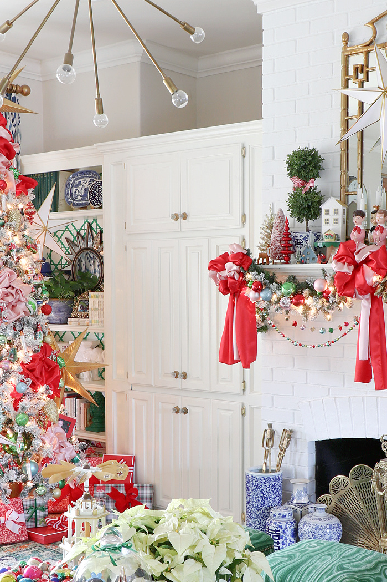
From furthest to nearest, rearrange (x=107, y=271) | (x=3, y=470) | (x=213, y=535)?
(x=107, y=271) → (x=3, y=470) → (x=213, y=535)

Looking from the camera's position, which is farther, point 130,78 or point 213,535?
point 130,78

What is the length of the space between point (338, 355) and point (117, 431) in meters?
1.67

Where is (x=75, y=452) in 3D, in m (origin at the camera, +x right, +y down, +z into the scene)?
(-0.66, 0.90, 4.18)

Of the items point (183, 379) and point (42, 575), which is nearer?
point (42, 575)

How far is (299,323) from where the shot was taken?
373cm

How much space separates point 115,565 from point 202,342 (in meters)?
2.44

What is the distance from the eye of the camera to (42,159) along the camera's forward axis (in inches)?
200

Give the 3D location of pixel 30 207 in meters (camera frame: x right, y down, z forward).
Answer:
(-0.89, -0.45, 4.20)

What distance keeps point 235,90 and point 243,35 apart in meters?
0.45

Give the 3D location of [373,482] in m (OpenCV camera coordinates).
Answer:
(0.84, 0.89, 3.43)

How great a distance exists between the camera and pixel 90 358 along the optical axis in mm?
4907

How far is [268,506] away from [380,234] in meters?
1.43

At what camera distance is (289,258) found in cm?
367

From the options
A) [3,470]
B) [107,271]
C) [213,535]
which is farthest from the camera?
[107,271]

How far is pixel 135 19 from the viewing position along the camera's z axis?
171 inches

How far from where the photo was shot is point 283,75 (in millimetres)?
3812

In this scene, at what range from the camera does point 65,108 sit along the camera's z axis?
5.30 metres

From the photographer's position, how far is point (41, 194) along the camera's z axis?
5.27 meters

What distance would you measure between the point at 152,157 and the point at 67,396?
1.57 m

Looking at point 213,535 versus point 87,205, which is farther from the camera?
point 87,205

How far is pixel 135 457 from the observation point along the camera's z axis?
15.0 feet

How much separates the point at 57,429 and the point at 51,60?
2555mm
